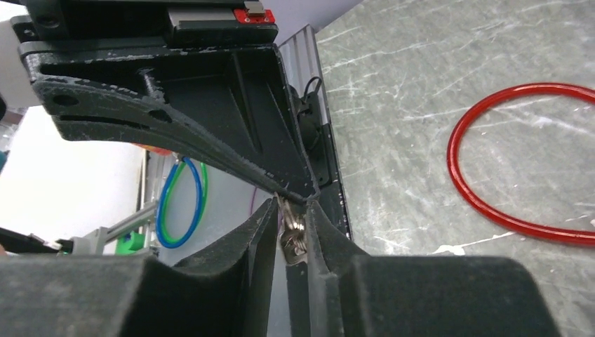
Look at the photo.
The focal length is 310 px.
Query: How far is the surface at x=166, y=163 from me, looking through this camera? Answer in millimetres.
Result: about 867 millimeters
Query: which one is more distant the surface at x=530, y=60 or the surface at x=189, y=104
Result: the surface at x=530, y=60
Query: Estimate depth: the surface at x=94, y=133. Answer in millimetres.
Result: about 138 millimeters
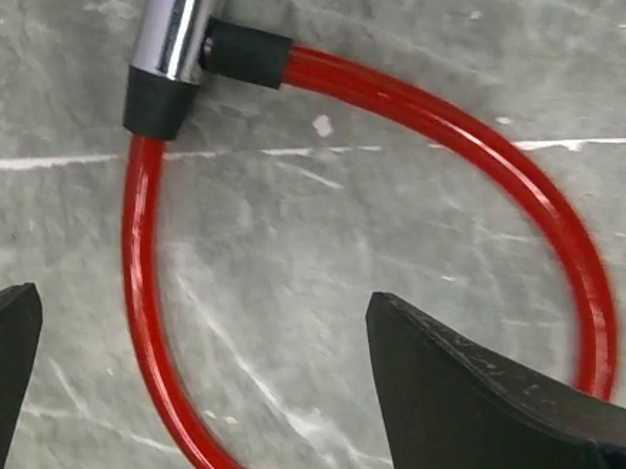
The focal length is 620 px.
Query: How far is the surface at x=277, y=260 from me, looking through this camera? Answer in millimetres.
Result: about 234 millimeters
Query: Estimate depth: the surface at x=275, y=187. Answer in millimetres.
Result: about 226 millimeters
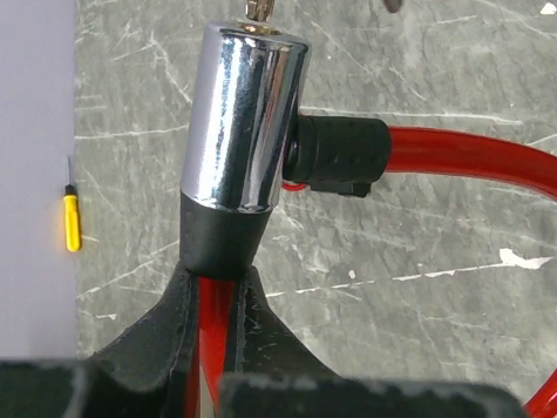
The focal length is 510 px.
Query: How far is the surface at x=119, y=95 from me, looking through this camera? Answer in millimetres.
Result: about 697 millimeters
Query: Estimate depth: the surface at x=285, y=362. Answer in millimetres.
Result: about 79 millimeters
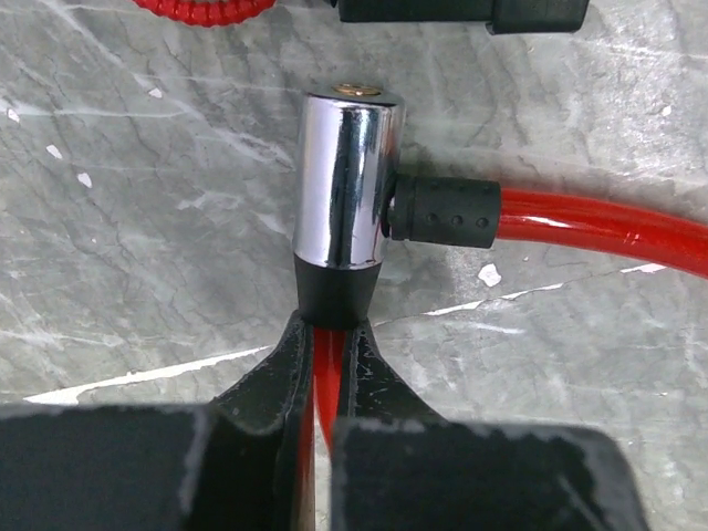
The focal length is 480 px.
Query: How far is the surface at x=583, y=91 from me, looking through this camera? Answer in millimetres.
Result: about 117 millimeters
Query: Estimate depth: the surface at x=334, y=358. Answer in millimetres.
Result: about 103 millimeters
